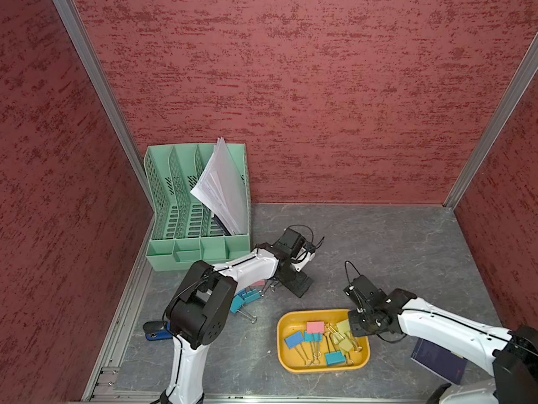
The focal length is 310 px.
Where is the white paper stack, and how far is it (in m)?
(221, 186), 0.957 m
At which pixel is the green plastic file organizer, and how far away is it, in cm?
(184, 227), 113.4 cm
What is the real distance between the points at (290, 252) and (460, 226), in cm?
75.9
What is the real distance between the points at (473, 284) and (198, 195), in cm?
93.0
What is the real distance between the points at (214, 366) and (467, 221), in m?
1.030
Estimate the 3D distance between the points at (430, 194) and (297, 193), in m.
0.535
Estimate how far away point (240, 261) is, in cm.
62.7
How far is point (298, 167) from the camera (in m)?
1.129
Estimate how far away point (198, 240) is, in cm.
101.0
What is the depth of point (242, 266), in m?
0.615
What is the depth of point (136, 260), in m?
1.123
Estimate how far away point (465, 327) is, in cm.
50.6
